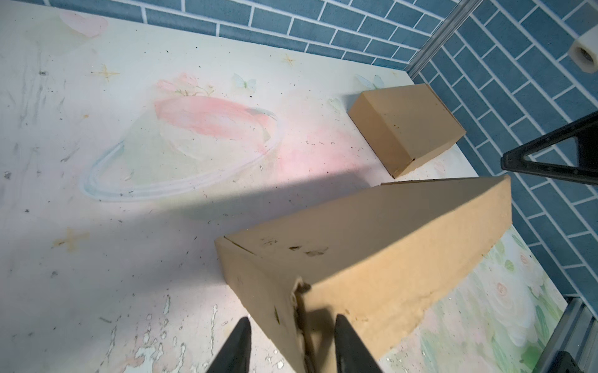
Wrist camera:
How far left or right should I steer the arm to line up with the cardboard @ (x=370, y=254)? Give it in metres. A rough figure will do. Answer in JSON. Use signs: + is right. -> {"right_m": 0.04}
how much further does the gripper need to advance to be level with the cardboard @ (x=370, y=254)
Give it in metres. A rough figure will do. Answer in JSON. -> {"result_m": 0.02}
